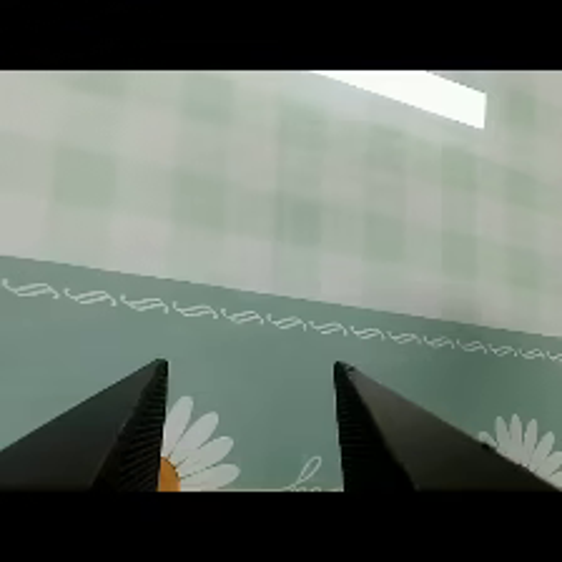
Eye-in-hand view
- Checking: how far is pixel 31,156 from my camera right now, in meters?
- 0.374 m or so.
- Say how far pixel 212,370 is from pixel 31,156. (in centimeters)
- Close to 17.7 cm.
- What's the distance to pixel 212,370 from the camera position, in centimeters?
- 40.2 cm, roughly.
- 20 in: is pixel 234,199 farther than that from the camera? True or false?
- False
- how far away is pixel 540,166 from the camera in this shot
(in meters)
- It's 0.571 m away.
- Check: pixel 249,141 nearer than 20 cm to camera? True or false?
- False
